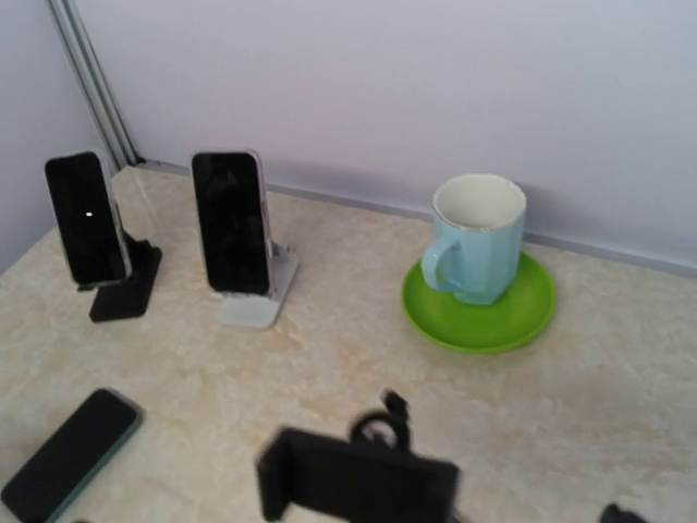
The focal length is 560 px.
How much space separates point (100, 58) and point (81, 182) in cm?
33.9

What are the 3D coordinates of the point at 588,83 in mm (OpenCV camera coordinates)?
(231, -168, 485)

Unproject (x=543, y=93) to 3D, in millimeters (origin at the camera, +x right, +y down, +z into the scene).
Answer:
(196, -165, 513)

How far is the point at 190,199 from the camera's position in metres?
0.77

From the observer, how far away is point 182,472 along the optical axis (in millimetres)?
455

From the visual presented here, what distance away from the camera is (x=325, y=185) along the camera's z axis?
74.6cm

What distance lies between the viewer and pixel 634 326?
498 mm

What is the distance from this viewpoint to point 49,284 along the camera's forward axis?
675 mm

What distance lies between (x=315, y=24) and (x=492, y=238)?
31.1 cm

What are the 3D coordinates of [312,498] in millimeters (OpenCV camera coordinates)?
(-12, 92, 206)

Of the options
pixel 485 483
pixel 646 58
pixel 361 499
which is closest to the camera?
pixel 361 499

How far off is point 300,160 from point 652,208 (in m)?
0.44

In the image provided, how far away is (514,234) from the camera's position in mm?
473

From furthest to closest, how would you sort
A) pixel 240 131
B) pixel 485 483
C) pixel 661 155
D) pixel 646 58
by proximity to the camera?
pixel 240 131
pixel 661 155
pixel 646 58
pixel 485 483

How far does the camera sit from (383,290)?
58.4 cm

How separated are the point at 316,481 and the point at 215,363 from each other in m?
0.36

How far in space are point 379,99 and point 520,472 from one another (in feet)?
1.35

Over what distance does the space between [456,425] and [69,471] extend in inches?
13.77

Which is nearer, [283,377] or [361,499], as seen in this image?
[361,499]

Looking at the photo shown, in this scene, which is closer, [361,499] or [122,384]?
[361,499]

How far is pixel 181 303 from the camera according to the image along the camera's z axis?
0.61 meters

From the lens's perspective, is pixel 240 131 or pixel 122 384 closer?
pixel 122 384

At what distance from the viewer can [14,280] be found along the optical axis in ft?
2.28
